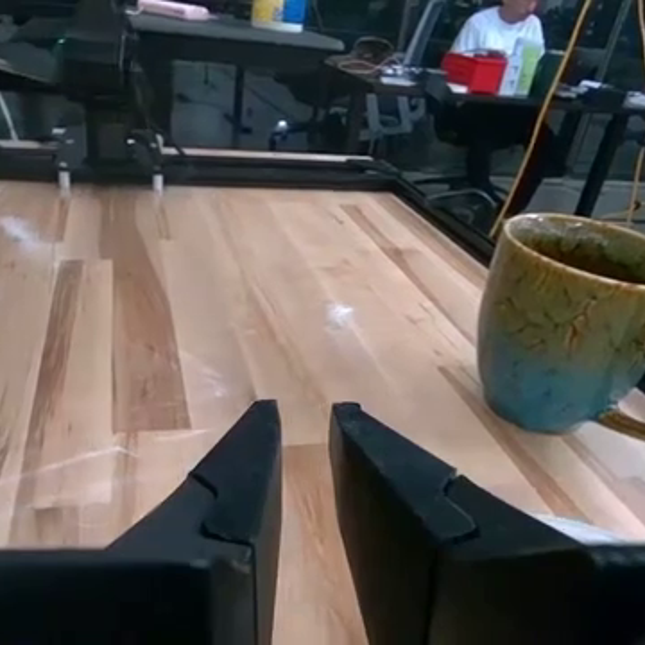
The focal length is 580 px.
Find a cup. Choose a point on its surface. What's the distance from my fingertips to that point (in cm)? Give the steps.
Where the fingertips would meet: pixel (312, 426), depth ~ 10.9 cm
Cup: pixel (588, 292), depth ~ 28.8 cm
Ahead = object depth - fingertip depth = 28.8 - 10.9 = 17.9 cm
Right of the fingertips ~ 15.5 cm
Down from the fingertips ~ -3.5 cm
Straight-line distance = sqrt(ahead**2 + right**2 + down**2) = sqrt(17.9**2 + 15.5**2 + (-3.5)**2) = 23.9 cm
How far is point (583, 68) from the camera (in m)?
2.944
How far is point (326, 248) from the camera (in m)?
0.580
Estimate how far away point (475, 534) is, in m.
0.060
